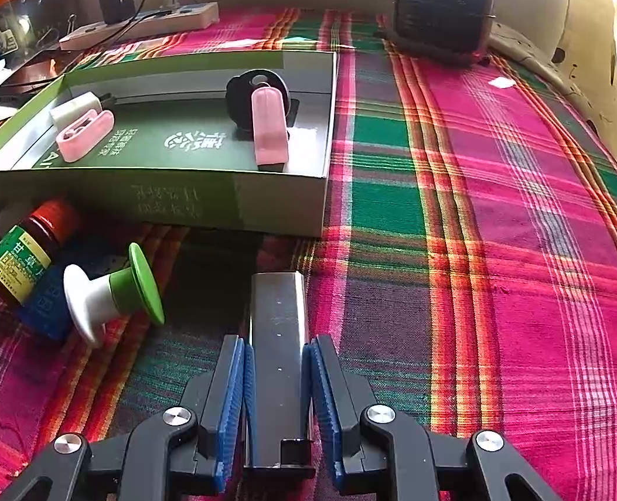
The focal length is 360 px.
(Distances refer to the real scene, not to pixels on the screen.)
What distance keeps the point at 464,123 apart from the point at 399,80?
3.11 inches

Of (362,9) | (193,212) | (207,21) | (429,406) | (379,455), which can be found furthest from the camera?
(362,9)

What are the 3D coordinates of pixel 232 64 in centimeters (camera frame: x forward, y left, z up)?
(23.7, 5.3, 13.8)

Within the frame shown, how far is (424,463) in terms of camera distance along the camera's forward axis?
0.060 m

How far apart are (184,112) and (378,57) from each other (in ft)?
0.680

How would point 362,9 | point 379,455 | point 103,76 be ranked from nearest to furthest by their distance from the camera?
point 379,455 → point 103,76 → point 362,9

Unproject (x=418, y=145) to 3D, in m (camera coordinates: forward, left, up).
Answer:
(0.218, -0.071, 0.067)

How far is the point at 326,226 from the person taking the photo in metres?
0.168

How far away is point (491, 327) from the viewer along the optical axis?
135mm

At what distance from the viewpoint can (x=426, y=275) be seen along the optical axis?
0.497 feet

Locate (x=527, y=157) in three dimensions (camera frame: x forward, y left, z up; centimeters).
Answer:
(22.0, -15.9, 6.7)

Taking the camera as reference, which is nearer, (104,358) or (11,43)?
(104,358)

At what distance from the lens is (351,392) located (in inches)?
3.32

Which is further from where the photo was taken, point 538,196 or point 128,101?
point 128,101

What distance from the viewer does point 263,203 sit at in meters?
0.149

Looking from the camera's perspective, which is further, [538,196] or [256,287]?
[538,196]

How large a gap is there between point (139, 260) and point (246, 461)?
77 mm

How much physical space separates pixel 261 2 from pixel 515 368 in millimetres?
613

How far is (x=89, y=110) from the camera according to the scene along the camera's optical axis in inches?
8.72

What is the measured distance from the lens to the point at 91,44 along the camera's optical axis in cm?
40.1

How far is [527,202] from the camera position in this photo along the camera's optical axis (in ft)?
0.614

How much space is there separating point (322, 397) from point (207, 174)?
9.7 cm

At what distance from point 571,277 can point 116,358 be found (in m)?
0.217
